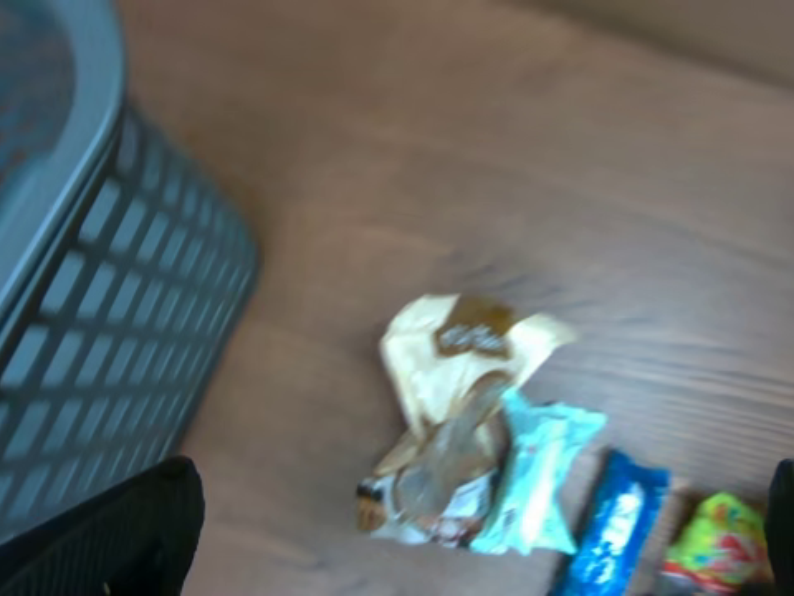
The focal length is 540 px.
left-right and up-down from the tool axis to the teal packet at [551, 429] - right 6 centimeters, then down 20 centimeters
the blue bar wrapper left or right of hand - right
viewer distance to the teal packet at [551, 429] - 41 centimeters
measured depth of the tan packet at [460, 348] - 39 centimeters
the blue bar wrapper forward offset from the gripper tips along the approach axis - 24 centimeters
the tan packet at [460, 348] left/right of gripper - left
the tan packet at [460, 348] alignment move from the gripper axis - left 1 centimeter, then down 13 centimeters
